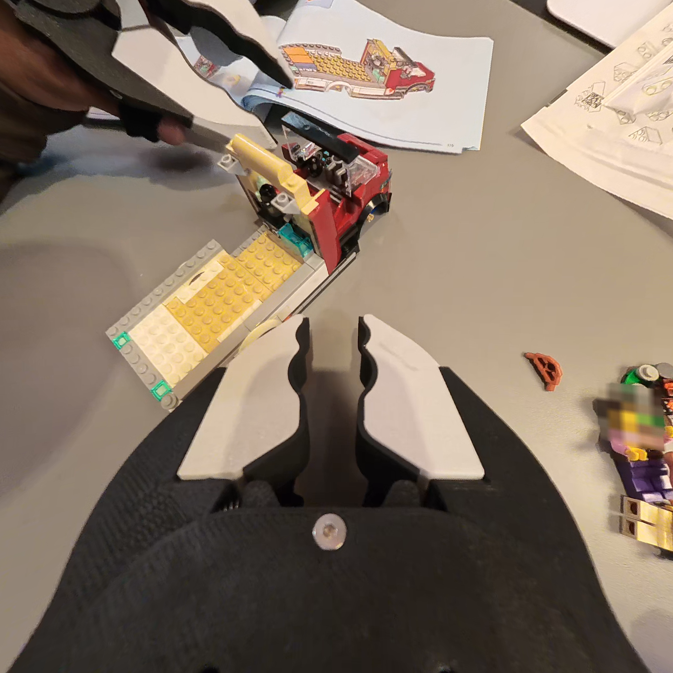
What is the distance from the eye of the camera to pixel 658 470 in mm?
122

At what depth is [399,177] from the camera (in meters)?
0.203

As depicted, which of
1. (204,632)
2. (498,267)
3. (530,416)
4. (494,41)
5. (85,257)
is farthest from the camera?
(494,41)

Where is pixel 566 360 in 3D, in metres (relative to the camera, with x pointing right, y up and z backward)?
(0.122, -0.012, -0.149)

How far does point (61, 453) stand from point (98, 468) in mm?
28

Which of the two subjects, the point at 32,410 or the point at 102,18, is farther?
the point at 32,410

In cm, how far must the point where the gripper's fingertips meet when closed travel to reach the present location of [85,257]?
20.6

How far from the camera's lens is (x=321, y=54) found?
215 mm

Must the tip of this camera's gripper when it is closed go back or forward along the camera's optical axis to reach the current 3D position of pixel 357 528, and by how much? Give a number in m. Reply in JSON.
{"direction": "back", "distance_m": 0.094}

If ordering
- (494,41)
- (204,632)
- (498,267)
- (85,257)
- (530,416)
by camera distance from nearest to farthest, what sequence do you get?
1. (204,632)
2. (530,416)
3. (498,267)
4. (85,257)
5. (494,41)

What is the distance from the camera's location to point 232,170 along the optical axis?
137mm

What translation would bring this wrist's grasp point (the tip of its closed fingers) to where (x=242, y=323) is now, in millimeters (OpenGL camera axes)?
(-49, -1, -5)

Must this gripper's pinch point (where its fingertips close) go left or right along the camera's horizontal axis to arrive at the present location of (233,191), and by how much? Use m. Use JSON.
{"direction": "left", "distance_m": 0.078}

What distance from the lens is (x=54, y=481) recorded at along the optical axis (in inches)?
6.27

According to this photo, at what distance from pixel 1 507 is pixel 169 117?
0.816ft

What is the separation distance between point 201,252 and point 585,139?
0.259 meters

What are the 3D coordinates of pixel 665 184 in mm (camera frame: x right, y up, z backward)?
(189, 87, -162)

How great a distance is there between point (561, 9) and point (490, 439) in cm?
37.2

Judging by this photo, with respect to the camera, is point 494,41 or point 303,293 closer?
point 303,293

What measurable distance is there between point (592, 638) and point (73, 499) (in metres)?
0.219

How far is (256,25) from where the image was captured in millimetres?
175

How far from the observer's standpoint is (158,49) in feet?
0.499

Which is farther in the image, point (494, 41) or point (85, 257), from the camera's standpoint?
point (494, 41)

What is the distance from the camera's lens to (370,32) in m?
0.235

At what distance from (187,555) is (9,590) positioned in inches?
7.62

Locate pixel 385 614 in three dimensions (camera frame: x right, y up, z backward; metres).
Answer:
(0.007, -0.040, -0.041)

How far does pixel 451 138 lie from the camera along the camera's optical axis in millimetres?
207
